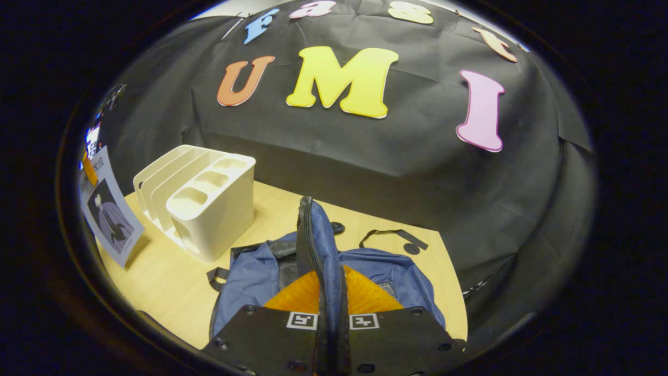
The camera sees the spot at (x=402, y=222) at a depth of 60.1 cm.
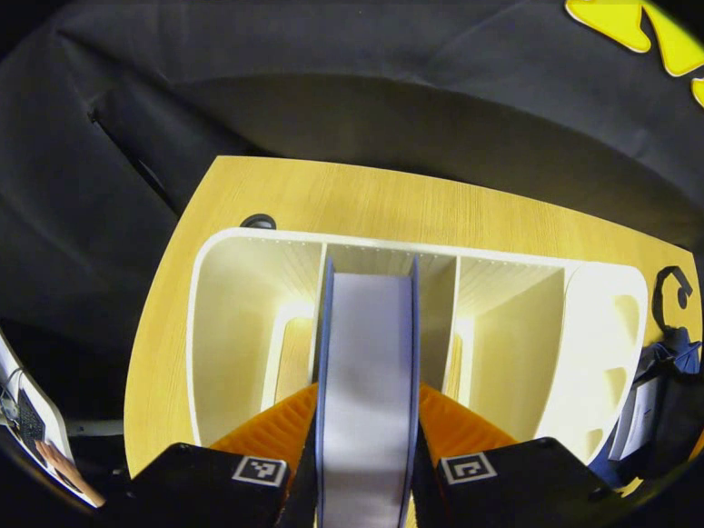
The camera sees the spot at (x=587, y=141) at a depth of 23.9 cm.
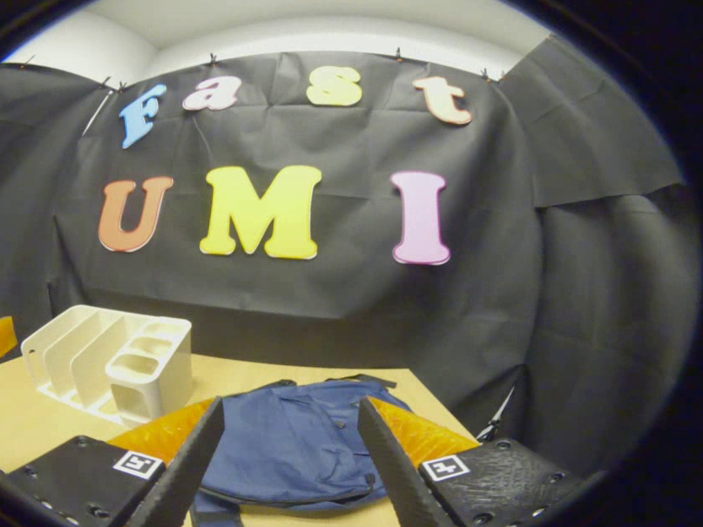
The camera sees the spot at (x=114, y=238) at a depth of 66.2 cm.
